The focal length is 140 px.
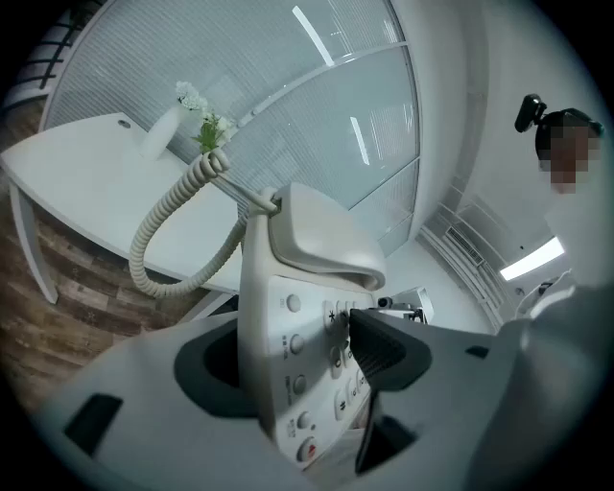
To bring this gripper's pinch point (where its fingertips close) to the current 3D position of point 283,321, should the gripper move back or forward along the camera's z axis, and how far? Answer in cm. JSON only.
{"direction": "back", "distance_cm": 5.3}

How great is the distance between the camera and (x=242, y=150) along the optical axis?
648 mm

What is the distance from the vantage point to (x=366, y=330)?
0.226 ft

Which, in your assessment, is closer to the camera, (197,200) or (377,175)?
(197,200)

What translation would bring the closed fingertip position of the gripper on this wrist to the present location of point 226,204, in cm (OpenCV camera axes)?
(-42.1, -25.5, 56.3)

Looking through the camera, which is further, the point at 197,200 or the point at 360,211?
the point at 360,211

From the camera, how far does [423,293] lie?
0.22 metres

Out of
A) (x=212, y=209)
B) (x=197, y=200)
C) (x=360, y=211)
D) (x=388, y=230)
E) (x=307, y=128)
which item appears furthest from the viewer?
(x=388, y=230)

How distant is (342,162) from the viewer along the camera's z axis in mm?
956

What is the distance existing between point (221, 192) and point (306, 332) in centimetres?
84.2

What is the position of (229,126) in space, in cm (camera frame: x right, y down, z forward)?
(-29.3, -44.6, 41.7)

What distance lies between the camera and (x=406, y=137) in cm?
97.5

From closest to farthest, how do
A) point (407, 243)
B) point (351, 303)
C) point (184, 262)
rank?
point (351, 303), point (184, 262), point (407, 243)

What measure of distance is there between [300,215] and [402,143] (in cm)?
156.5

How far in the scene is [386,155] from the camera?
3.457 ft

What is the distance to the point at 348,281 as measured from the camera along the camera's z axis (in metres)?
0.10

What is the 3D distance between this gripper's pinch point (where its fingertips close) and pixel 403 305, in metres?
0.20

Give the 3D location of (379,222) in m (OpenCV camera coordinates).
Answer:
(0.966, -0.283, 1.818)

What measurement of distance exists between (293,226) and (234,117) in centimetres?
81.4

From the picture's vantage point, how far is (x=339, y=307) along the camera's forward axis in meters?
0.09

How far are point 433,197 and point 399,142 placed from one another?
185.0cm

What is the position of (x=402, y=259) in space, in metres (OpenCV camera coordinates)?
(2.272, 0.370, 3.096)

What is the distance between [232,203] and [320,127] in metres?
0.68

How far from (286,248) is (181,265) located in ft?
1.27

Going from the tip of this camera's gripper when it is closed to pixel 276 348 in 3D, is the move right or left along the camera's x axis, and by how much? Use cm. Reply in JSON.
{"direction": "left", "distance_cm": 2.1}

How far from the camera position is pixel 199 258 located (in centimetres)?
35.7

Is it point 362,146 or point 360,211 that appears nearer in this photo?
point 362,146
